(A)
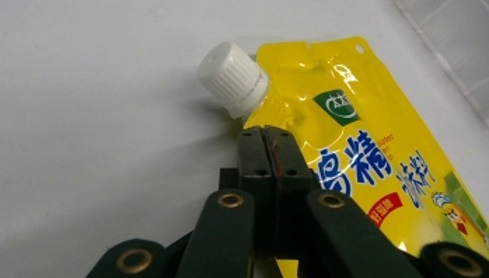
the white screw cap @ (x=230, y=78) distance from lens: 9.5 cm.
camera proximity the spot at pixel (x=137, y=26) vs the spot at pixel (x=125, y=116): The spot at pixel (x=125, y=116).
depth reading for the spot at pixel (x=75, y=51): 11.2 cm.
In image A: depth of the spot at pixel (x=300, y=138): 11.3 cm.
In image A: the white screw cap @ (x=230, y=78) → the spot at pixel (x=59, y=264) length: 7.2 cm.
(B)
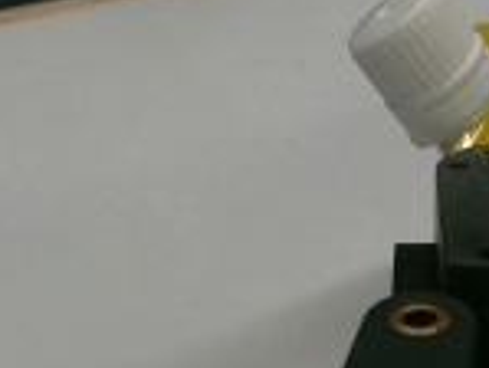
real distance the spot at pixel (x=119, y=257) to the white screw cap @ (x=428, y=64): 20.7 cm.
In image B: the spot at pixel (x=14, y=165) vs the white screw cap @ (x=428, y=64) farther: The spot at pixel (x=14, y=165).
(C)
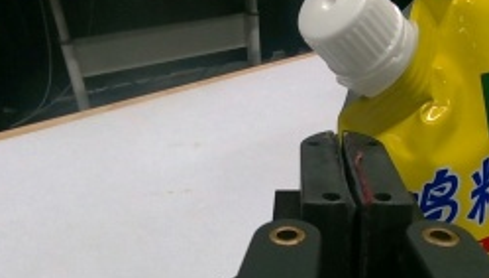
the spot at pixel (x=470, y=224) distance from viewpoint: 12.3 cm.
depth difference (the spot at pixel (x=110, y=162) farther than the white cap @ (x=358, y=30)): 29.9 cm.
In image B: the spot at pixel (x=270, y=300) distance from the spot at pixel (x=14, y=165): 14.1 cm.
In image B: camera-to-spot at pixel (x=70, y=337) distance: 26.2 cm.
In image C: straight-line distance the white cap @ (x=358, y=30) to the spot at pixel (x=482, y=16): 3.9 cm.
